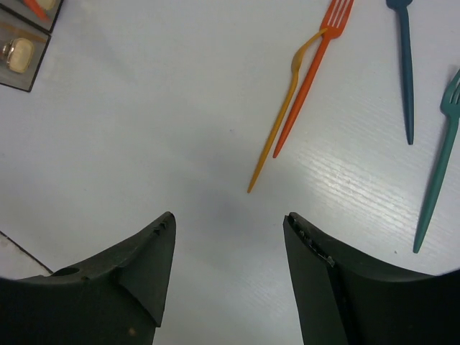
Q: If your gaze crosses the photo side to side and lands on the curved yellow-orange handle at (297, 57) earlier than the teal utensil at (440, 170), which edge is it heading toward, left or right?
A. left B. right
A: B.
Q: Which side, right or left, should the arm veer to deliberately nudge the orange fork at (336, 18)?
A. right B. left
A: A.
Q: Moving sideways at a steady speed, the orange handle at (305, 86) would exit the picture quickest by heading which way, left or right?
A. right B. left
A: A.
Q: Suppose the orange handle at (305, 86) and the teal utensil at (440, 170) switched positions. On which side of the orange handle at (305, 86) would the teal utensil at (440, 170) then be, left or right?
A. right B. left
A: B.
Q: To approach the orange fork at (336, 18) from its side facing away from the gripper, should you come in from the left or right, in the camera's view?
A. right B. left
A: A.
